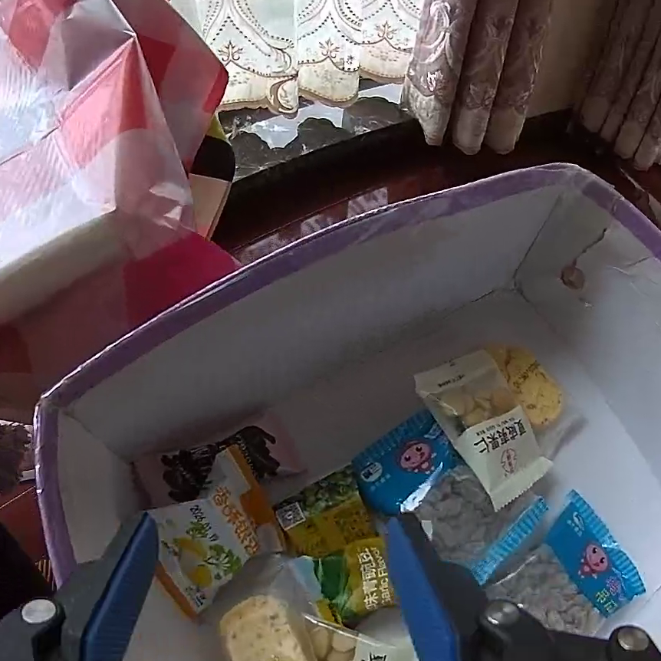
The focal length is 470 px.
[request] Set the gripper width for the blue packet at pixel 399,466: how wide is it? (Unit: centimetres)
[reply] 5.5 cm.
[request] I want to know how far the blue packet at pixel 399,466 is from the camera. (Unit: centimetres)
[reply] 23.7 cm.
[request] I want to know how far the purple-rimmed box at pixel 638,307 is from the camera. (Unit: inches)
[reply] 8.4 in.
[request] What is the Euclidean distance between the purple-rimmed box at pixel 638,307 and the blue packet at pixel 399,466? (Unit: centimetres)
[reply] 17.5 cm.
